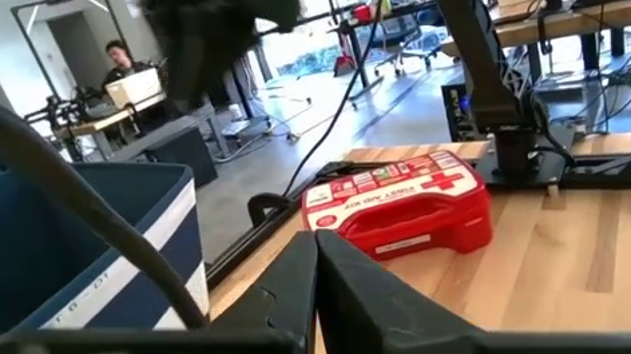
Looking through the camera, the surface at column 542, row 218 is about 62.8 centimeters away.
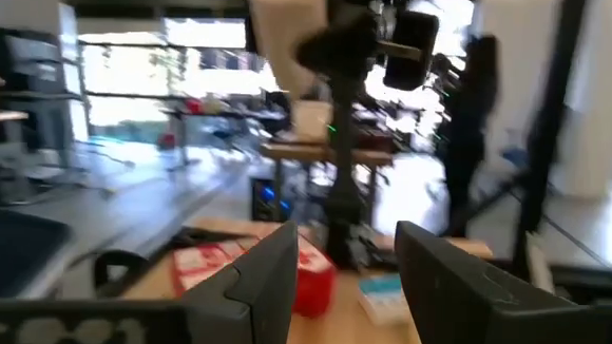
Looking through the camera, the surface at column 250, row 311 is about 5.7 centimeters away.
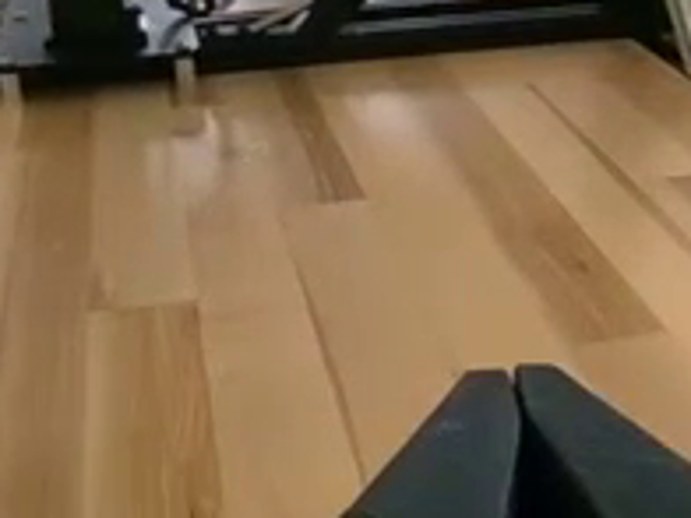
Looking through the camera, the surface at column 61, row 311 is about 49.6 centimeters away.
